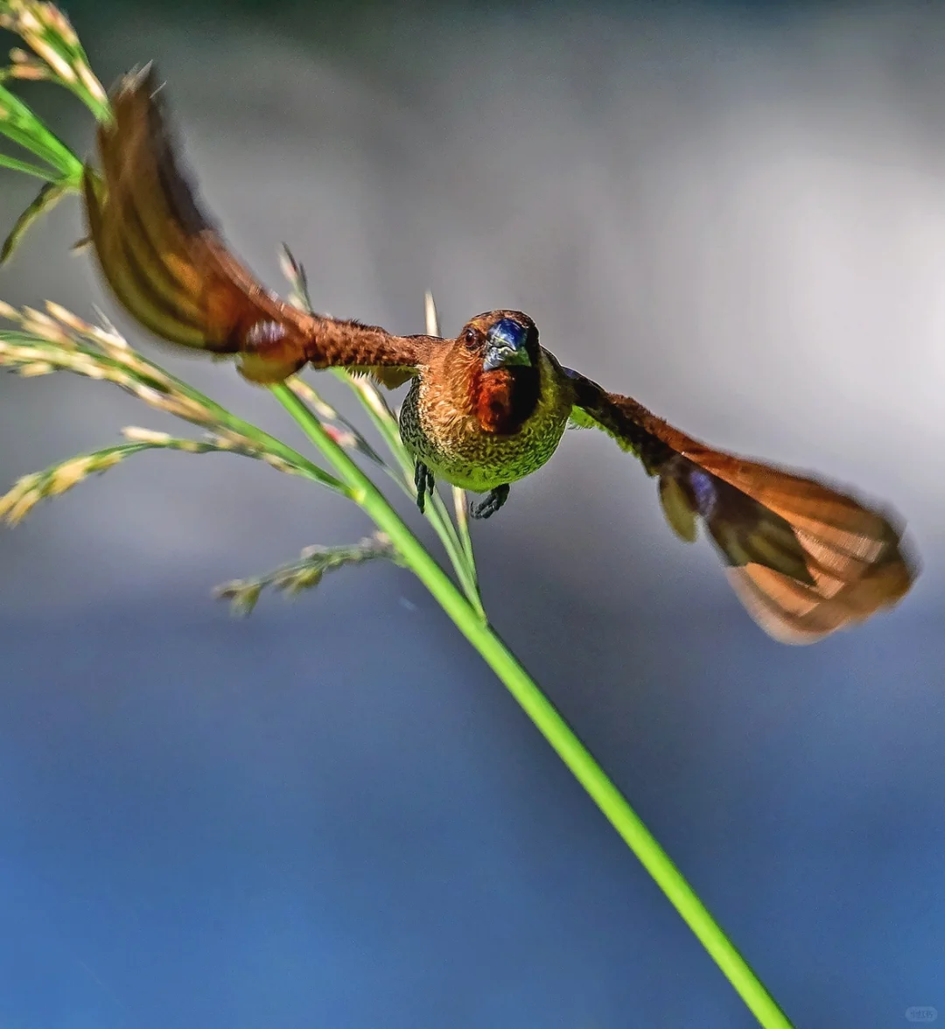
distance from point column 157, row 389 to the bird at column 479, row 392 is roughly 10 centimetres
Relative to the camera, the bird at column 479, row 392 sits at a depth of 18 centimetres.
Point column 786, row 583 appears at a camera distance of 19 centimetres.
The distance between the camera and point column 157, row 389 comes out to 24 centimetres.
Point column 474, row 347 has a depth from the camera of 17 centimetres.
The estimated distance from point column 786, row 583 to point column 464, row 417 is 6 centimetres.
